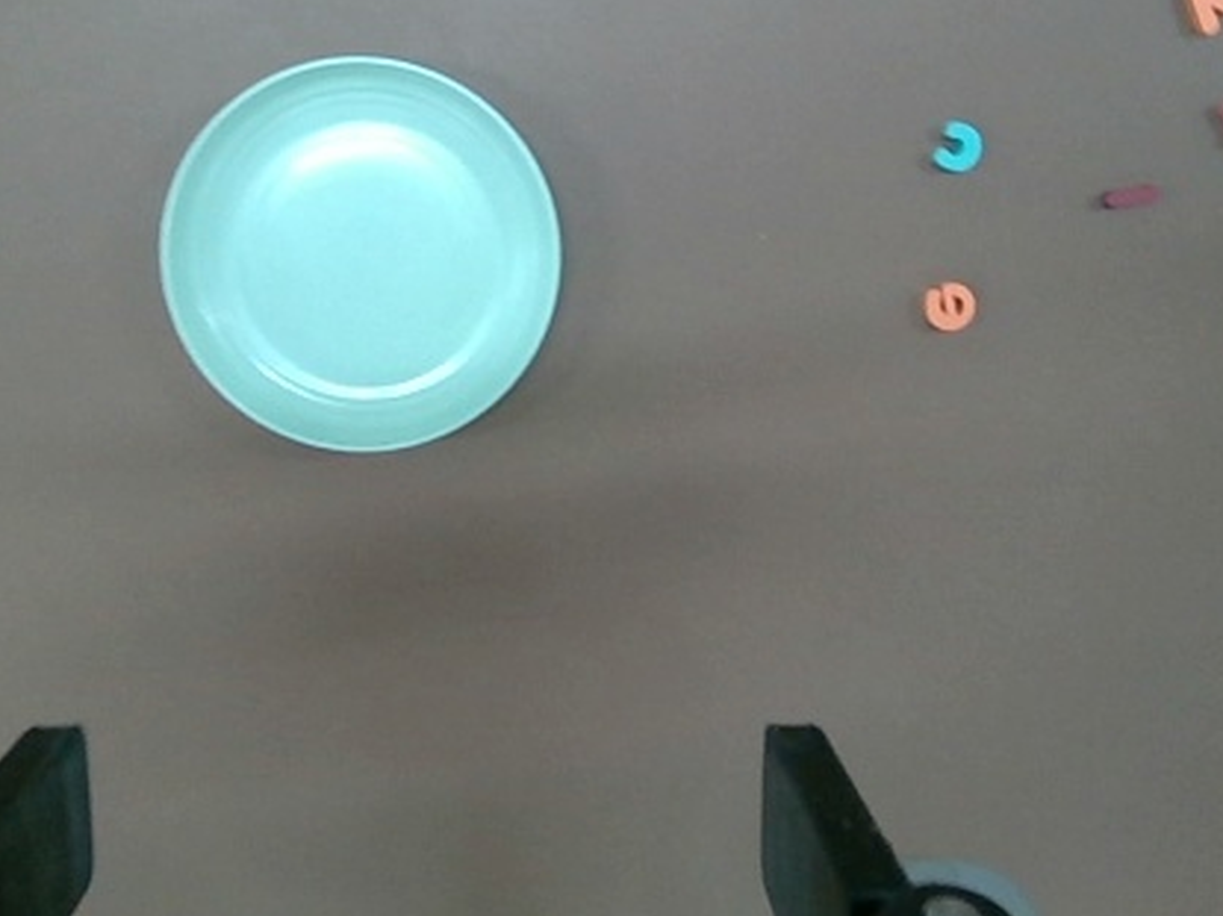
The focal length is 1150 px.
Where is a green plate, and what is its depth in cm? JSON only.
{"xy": [358, 234], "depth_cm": 58.7}
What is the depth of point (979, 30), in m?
0.58
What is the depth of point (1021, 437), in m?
0.62
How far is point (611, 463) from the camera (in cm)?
61.4
